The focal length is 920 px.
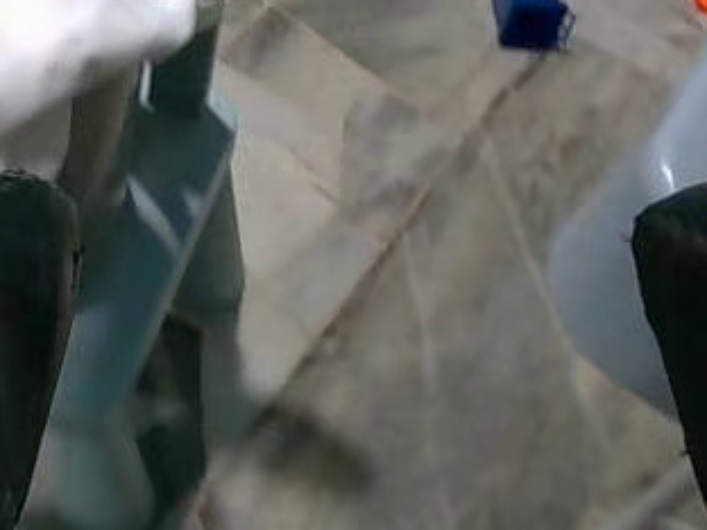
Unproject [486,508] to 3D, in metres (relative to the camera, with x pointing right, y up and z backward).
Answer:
(0.124, -0.230, -0.923)

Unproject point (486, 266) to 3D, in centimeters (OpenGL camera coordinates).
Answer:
(14.5, 0.0, -104.3)

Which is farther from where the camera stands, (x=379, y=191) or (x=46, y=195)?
(x=379, y=191)

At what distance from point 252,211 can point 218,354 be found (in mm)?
168

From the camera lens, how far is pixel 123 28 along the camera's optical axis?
31.0 cm

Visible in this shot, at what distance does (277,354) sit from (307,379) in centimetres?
3.9

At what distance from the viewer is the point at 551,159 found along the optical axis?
1129mm

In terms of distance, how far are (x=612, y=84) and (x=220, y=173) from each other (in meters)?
0.680

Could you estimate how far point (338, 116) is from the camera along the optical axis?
3.590ft

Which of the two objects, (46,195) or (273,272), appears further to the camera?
(273,272)

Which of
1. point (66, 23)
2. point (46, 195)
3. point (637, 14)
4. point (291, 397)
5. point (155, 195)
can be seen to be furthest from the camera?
point (637, 14)

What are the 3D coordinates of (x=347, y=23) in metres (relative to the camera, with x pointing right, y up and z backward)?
(-0.008, 0.310, -1.164)

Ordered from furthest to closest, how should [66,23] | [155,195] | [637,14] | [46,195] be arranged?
[637,14] > [155,195] > [66,23] > [46,195]

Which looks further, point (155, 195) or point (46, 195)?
point (155, 195)

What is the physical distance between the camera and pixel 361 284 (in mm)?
1001

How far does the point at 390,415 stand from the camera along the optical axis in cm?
94.2

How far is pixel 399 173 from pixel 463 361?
0.760ft

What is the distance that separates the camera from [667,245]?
9.9cm

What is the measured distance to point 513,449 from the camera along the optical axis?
95.4 cm

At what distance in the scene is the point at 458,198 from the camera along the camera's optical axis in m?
1.077

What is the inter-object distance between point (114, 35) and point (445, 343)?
2.374ft

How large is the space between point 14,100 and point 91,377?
0.351 metres

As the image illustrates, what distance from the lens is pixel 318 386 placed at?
37.03 inches
